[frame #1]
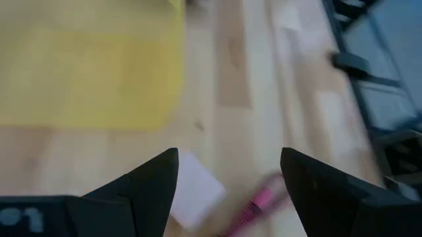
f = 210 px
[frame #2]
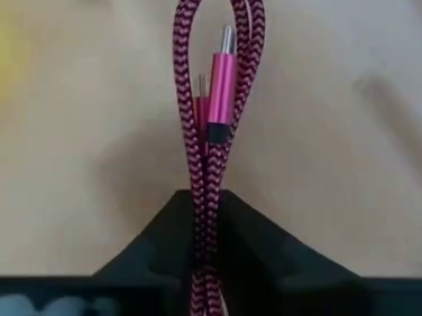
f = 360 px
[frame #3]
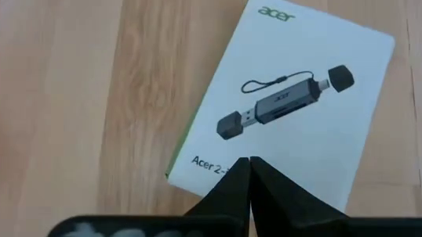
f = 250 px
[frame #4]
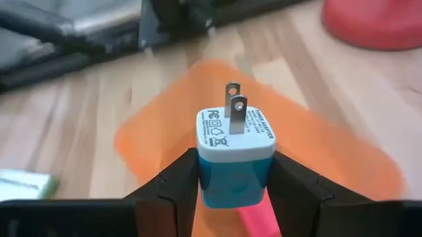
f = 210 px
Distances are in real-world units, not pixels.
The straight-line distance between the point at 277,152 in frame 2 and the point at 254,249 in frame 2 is 6 cm.
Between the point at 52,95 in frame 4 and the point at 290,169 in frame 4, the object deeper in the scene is the point at 52,95 in frame 4.
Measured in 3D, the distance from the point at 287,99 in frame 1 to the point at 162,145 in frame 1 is 15 cm.
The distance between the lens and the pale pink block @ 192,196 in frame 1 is 17 cm.
